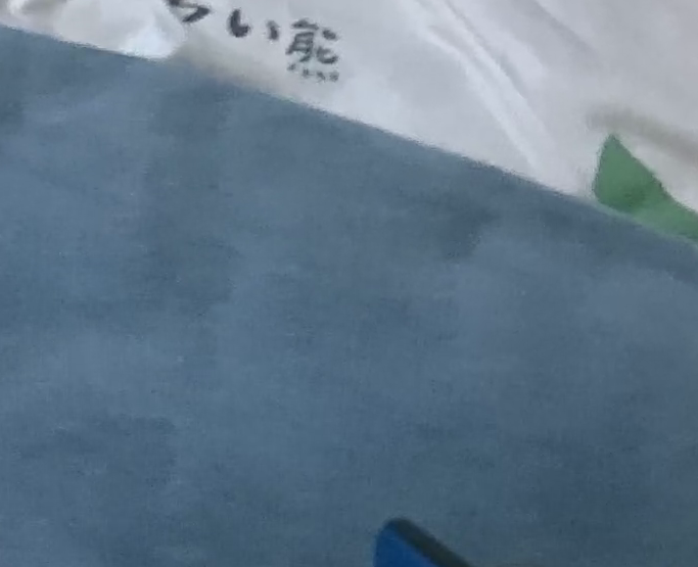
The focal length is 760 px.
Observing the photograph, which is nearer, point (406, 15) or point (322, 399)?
point (322, 399)

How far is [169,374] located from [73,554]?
0.190 ft

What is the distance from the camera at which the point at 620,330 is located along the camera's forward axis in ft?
0.853

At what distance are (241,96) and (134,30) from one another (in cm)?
4.9

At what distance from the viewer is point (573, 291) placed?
0.852ft

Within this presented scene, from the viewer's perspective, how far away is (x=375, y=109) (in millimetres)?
274

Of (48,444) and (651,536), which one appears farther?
(651,536)

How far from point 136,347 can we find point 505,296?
0.122 meters

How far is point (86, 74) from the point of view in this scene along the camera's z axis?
23.6cm

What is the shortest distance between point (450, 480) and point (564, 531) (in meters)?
0.044

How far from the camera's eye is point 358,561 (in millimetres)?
206

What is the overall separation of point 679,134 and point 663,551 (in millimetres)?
180

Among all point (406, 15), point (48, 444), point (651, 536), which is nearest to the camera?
point (48, 444)

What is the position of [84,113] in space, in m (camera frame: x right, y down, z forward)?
(-0.084, -0.057, 0.231)

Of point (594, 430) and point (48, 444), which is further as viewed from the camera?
point (594, 430)

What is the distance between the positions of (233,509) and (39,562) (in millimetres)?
56

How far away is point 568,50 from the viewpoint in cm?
31.8

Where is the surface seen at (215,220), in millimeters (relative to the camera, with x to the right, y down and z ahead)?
(-41, -20, 231)

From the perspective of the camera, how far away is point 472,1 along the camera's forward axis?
1.029 feet

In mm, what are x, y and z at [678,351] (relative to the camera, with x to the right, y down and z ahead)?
(125, 23, 265)

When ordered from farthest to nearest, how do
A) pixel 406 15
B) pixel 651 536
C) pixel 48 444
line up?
pixel 406 15, pixel 651 536, pixel 48 444

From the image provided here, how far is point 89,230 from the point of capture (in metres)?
0.218

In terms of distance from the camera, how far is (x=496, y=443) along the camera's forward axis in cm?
23.1
